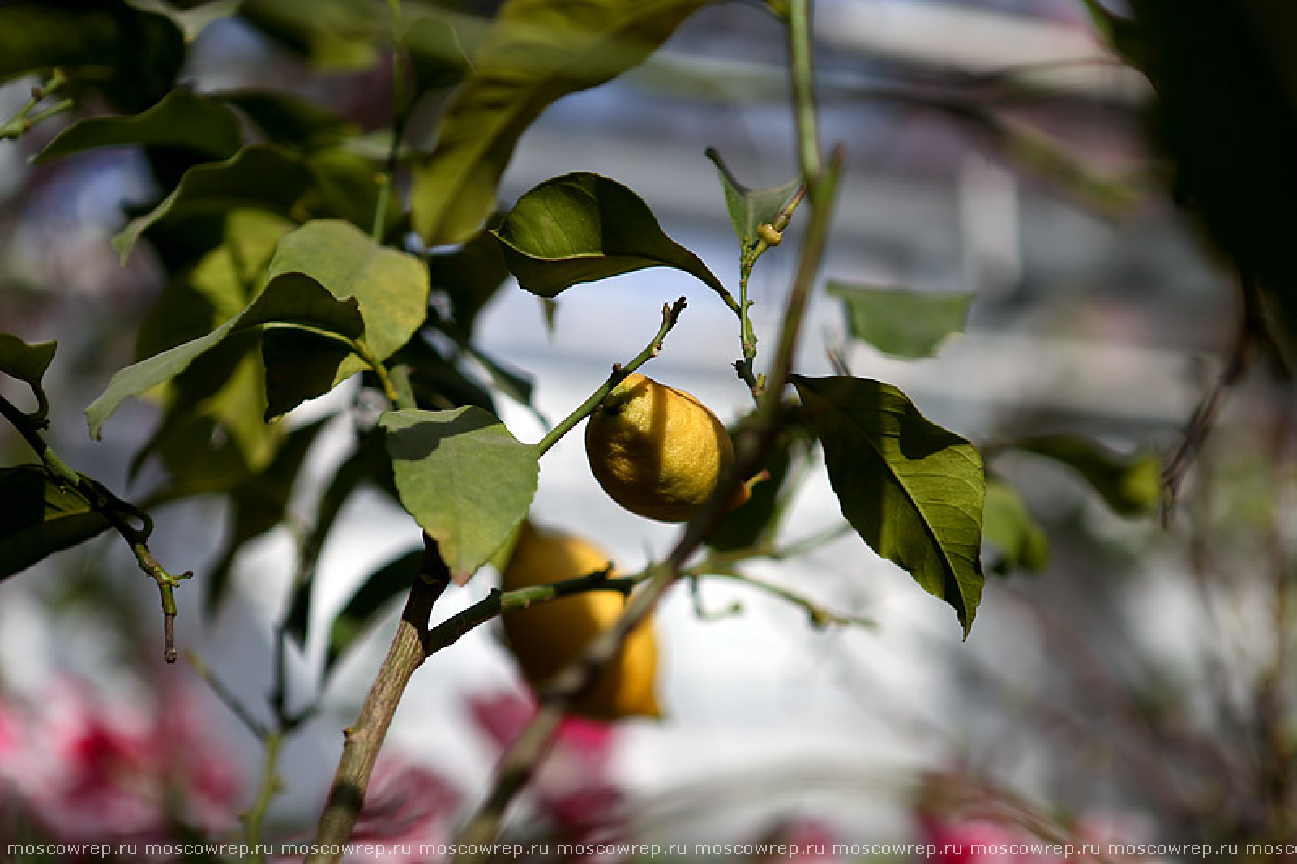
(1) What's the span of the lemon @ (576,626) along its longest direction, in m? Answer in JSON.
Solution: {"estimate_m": 0.089}
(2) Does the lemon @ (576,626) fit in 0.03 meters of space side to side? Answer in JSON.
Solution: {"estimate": false}
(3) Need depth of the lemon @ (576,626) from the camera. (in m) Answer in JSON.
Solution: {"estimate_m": 0.630}
